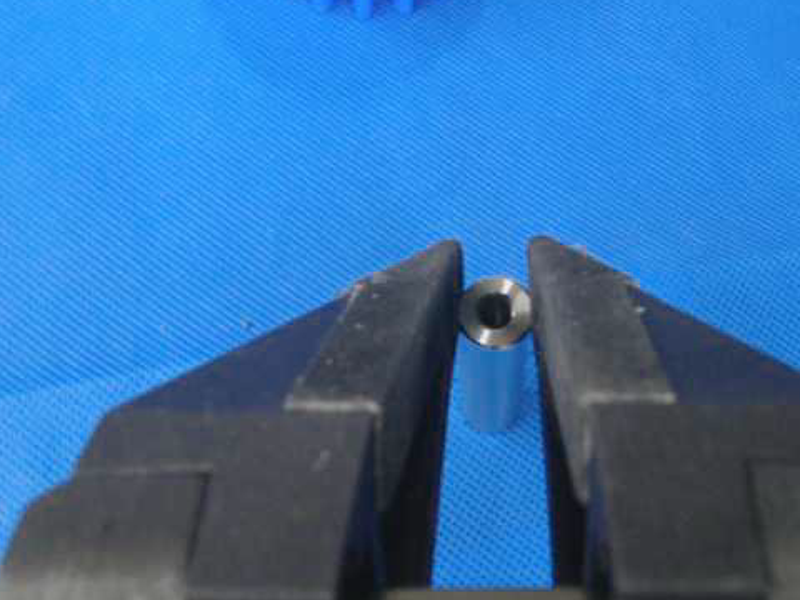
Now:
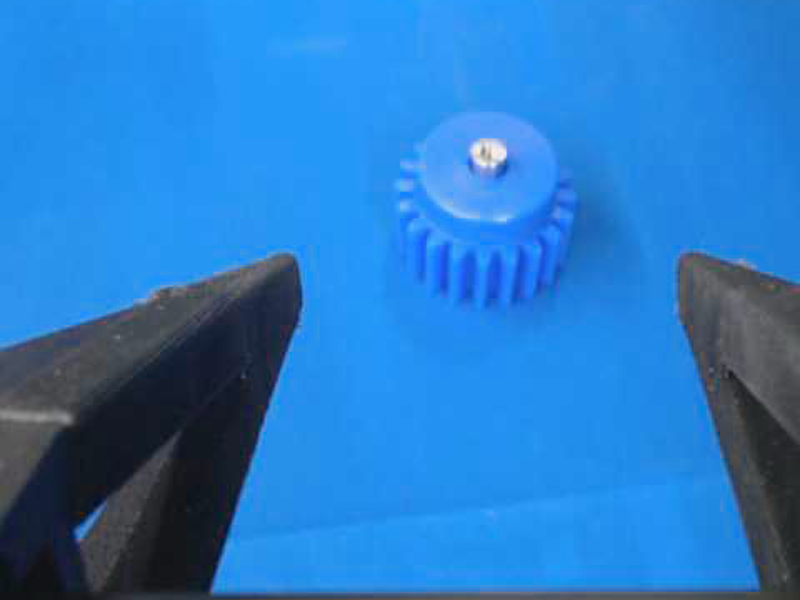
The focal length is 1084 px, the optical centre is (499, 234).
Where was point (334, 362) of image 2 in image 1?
[126, 107]
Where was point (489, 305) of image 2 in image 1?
[377, 12]
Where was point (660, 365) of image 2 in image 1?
[652, 92]
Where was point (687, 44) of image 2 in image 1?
out of view
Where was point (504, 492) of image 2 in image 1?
hidden
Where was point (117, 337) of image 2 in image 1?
on the gripper
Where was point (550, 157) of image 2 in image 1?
out of view
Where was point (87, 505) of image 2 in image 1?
on the gripper
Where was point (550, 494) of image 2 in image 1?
hidden
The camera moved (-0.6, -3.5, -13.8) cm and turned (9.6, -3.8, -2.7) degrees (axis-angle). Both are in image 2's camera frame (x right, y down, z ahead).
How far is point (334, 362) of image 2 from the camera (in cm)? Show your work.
In image 1: (126, 107)
Lens distortion: small
With the camera's turn undone = (126, 107) rotated by (-9.6, 3.8, 2.7) degrees = (209, 275)
Disparity in x = 209 - 334 = -125 px
Pixels from centre = 209 - 499 = -290 px
Depth = (focal length × move right - pixels from centre × move ahead) / disparity = (1084 × (-0.6) - (-290) × (-13.8)) / (-125) = (-650.4 - 4002) / (-125) = -4652.4 / (-125) = 37.2 cm
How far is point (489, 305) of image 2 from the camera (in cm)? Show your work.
In image 1: (377, 12)
Lens distortion: small
With the camera's turn undone = (377, 12) rotated by (-9.6, 3.8, 2.7) degrees = (457, 194)
Disparity in y = 194 - 305 = -111 px
Pixels from centre = 194 - 234 = -40 px
Depth = (focal length × move down - pixels from centre × move ahead) / disparity = (1084 × (-3.5) - (-40) × (-13.8)) / (-111) = (-3794 - 552) / (-111) = -4346 / (-111) = 39.2 cm
